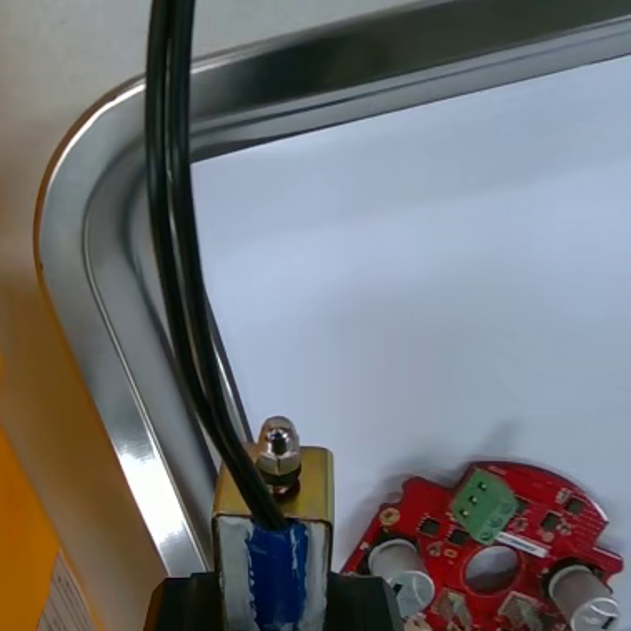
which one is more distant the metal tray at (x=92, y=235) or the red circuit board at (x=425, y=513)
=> the red circuit board
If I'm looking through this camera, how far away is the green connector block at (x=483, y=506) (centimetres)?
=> approx. 18.7 cm
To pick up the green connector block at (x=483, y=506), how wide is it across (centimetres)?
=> approx. 1.6 cm
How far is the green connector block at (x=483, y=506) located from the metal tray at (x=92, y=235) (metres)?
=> approx. 0.132 m
